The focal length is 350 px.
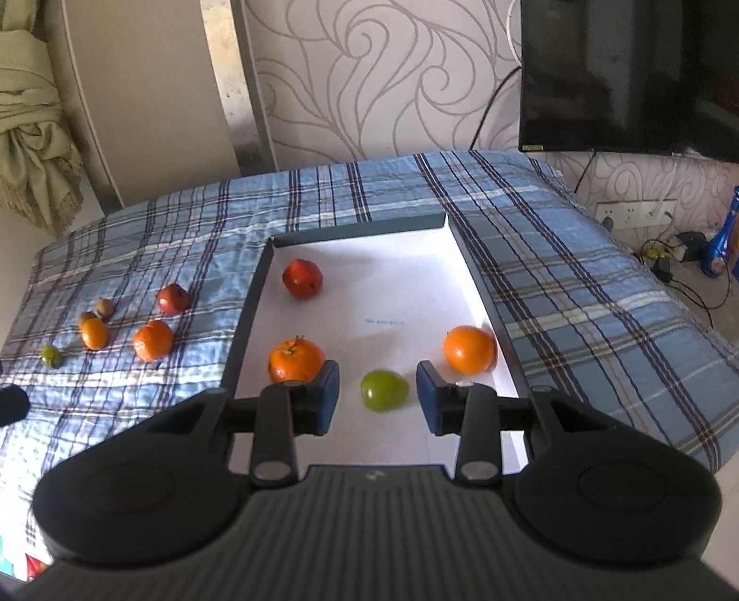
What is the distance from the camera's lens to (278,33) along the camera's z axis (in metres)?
0.46

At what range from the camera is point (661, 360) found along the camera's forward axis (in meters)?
0.20

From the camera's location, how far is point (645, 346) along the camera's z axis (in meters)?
0.21

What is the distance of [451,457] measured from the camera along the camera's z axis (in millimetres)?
187

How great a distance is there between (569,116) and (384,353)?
572mm

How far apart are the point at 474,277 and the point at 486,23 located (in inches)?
20.77

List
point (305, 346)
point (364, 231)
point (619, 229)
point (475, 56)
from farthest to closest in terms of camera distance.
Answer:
point (619, 229)
point (475, 56)
point (364, 231)
point (305, 346)

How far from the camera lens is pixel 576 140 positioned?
0.54m

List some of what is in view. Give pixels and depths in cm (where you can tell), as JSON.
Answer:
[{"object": "red fruit", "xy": [302, 278], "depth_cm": 29.5}, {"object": "stalked tangerine", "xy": [295, 360], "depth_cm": 21.7}, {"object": "blue bottle", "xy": [723, 238]}, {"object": "green fruit", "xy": [384, 391], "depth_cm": 20.4}, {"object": "wall socket", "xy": [633, 214], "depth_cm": 74.5}]

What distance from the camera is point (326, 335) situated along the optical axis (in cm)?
27.4

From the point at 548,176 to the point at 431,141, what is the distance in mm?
241

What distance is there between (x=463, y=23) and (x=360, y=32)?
18.3 centimetres

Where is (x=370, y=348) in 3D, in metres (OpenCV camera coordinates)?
(0.001, 0.035, 0.258)

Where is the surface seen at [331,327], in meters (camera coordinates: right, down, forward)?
(-0.030, 0.021, 0.279)

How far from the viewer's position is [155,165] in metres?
0.54

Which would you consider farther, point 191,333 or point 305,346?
point 191,333

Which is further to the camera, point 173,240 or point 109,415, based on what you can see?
point 173,240

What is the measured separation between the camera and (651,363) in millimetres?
201
